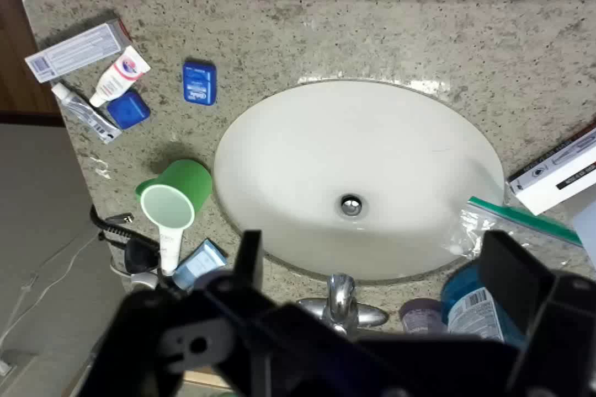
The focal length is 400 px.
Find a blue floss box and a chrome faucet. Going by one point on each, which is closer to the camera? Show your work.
Blue floss box: at (198, 72), depth ≈ 50.9 cm
Chrome faucet: at (346, 315), depth ≈ 61.9 cm
Depths: 50.9 < 61.9
Closer to the camera: blue floss box
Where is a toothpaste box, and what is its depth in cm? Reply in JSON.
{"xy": [98, 43], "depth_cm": 49.9}
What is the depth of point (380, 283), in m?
0.676
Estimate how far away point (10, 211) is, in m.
1.116
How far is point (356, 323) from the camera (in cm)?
66.0
